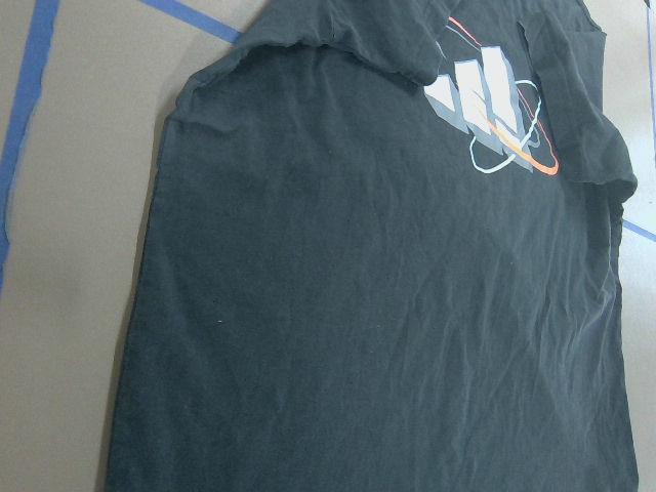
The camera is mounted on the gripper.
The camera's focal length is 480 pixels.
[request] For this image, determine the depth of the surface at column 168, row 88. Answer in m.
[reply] 0.260 m
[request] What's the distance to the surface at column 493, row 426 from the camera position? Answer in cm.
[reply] 39.9 cm
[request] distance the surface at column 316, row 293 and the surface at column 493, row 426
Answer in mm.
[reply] 212 mm
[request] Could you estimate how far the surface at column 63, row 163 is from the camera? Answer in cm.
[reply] 22.3 cm
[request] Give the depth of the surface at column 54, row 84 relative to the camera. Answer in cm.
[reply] 22.5 cm
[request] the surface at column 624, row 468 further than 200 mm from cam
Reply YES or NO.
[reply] YES
